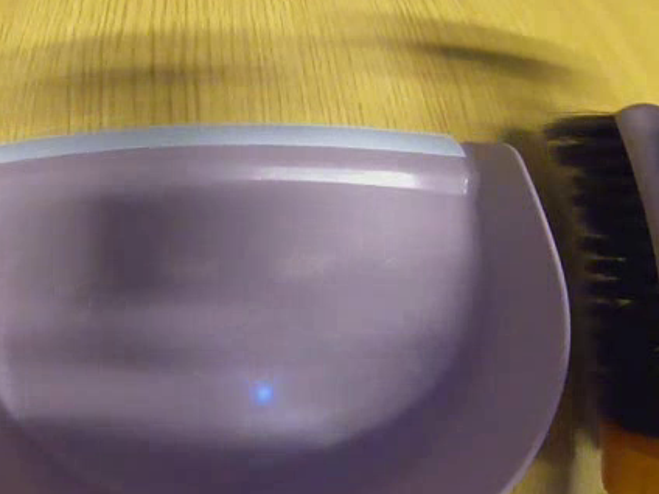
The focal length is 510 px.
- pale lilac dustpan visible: YES
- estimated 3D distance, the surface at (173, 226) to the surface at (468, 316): 10.4 cm
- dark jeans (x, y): Not in the image
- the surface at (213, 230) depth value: 15.7 cm
